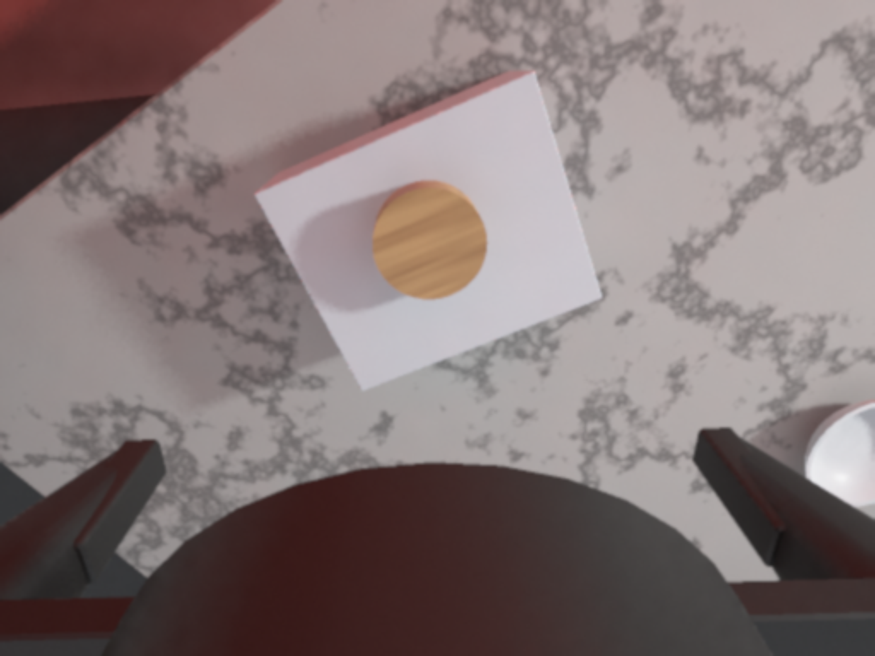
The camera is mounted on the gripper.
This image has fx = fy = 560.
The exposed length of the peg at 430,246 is 1.7 cm.
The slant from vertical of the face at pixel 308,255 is 90°.
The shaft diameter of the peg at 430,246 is 4.7 cm.
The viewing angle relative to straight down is 25°.
